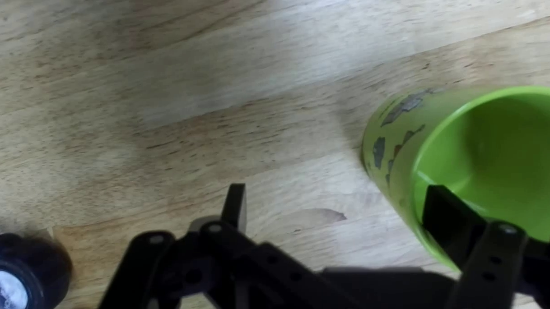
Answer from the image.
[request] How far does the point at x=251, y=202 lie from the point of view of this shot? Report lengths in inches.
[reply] 9.7 in
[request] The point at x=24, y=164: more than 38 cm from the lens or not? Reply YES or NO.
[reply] NO
